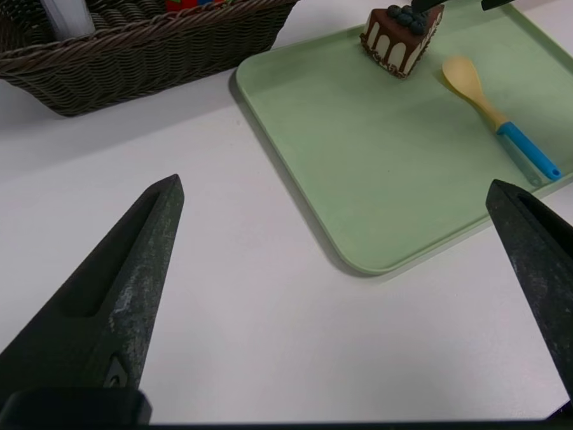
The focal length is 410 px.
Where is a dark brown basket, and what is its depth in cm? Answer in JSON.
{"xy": [152, 49], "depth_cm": 34.7}
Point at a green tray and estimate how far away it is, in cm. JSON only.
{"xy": [392, 154], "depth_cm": 39.8}
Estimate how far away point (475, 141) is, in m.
0.415
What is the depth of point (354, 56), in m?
0.464
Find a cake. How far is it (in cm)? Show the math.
Position in the image: (400, 28)
Edges: (370, 15), (427, 45)
Apparent span = √((427 - 370)² + (45 - 15)²) = 64 px
True span ≈ 6.9 cm
Depth = focal length · true span / apparent span = 410 · 6.9 / 64 = 44.2 cm
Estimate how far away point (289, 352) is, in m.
0.300
